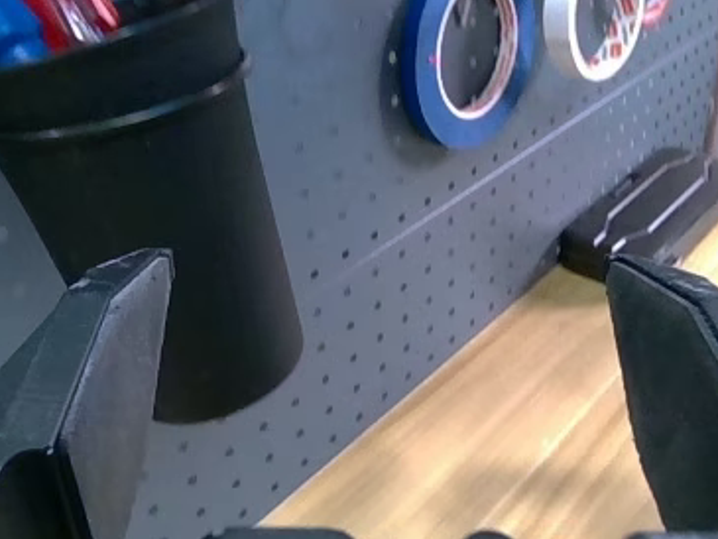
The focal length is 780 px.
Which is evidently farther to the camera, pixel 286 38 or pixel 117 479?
pixel 286 38

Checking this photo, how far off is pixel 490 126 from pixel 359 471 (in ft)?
0.737

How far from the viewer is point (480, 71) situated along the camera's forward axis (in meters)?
0.469

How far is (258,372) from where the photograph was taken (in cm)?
23.7

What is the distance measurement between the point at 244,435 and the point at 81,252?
22.7 cm

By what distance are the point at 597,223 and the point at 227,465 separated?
372 mm

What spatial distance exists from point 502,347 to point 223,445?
0.238 metres

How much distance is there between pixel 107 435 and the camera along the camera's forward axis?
0.094 meters

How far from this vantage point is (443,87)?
17.50 inches

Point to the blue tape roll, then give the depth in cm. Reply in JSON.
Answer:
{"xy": [467, 42], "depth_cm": 44.8}

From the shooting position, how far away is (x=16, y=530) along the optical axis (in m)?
0.078

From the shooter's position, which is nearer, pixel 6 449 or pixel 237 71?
pixel 6 449

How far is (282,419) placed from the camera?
1.418 feet

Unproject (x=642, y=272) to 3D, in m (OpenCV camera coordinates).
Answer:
(0.042, 0.000, 0.116)

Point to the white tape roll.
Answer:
(589, 4)

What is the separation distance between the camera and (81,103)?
0.583ft

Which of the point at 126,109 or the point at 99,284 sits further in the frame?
the point at 126,109

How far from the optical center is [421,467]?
0.476 meters

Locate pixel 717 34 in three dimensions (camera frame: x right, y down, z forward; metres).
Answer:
(0.353, -0.233, 0.762)
